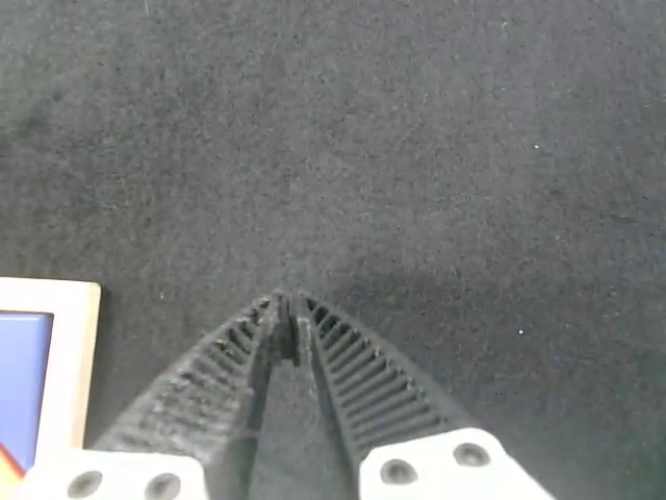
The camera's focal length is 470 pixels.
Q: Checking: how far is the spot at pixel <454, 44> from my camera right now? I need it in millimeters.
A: 170
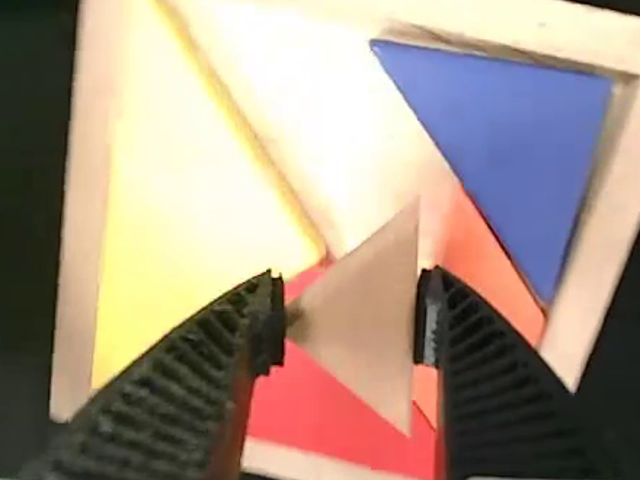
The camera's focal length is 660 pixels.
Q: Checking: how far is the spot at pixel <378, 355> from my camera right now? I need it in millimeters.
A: 118
